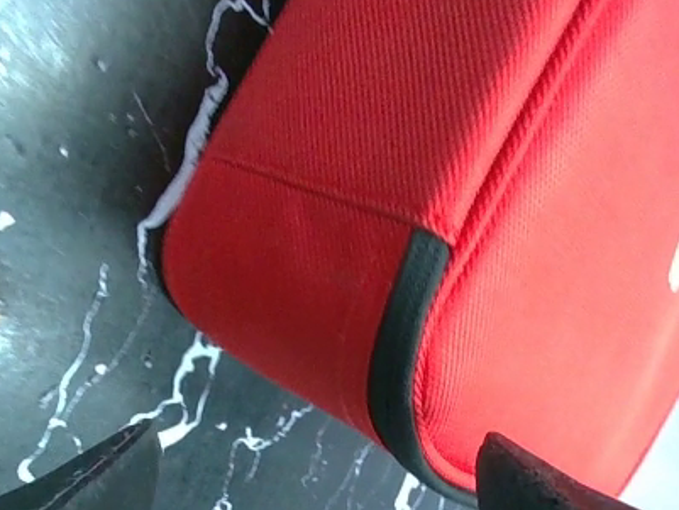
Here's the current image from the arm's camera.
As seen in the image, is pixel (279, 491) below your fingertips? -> Yes.
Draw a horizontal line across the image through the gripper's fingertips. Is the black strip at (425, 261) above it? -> Yes.
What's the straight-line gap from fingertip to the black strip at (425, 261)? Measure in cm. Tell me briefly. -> Something like 4.6cm.
